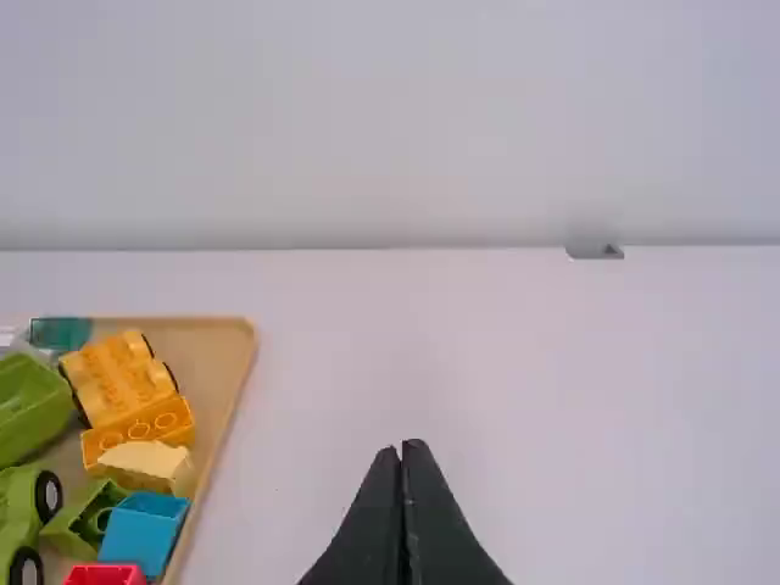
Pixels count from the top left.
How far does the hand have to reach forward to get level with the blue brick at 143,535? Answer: That'd be 92 millimeters.
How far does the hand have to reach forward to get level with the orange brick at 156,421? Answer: That'd be 172 millimeters.
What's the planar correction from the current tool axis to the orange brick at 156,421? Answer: It's 160 millimeters left and 137 millimeters down.
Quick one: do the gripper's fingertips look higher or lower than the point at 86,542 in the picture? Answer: The gripper's fingertips are higher in the picture.
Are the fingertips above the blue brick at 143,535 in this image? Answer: Yes.
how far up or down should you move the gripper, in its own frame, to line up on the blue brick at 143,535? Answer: Go 142 millimeters down.
